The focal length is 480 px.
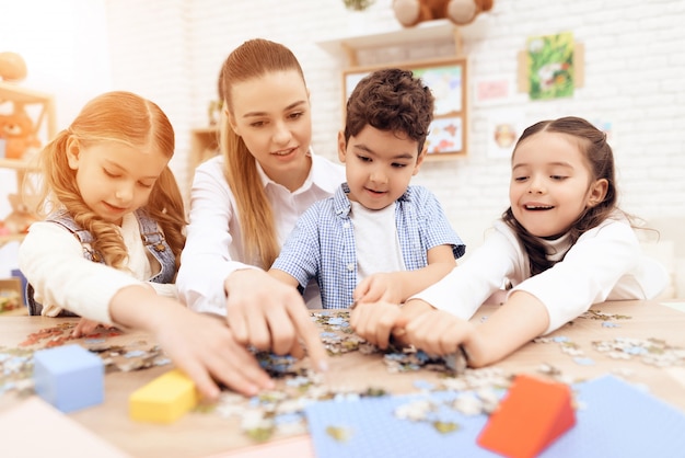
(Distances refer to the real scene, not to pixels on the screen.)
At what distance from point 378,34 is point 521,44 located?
102cm

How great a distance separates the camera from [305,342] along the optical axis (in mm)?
665

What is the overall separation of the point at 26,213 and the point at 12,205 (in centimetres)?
11

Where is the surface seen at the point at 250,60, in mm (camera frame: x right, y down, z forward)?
(-249, -452, 1293)

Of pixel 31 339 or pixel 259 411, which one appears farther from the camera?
pixel 31 339

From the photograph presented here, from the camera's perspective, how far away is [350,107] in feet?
4.23

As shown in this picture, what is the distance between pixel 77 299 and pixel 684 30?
3.79 m

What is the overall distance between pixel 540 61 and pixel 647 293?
105 inches

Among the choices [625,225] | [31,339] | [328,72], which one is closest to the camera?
[31,339]

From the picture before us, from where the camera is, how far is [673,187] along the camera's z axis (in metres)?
3.20

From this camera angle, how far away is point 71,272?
0.80m

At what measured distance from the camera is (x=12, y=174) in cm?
361

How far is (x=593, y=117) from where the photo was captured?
3301 millimetres

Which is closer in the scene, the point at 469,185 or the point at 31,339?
the point at 31,339

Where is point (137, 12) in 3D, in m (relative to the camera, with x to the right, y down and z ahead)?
(-1.89, -1.99, 4.42)

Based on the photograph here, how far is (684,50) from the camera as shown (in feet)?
10.2

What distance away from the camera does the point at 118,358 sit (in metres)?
0.71

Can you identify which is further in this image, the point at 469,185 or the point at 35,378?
the point at 469,185

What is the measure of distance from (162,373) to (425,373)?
35 cm

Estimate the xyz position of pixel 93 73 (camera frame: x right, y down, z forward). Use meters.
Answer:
(-2.29, -1.43, 4.43)

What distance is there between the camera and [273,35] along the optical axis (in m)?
4.09

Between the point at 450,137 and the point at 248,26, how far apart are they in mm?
2047

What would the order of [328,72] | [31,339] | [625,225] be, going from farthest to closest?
[328,72] > [625,225] > [31,339]
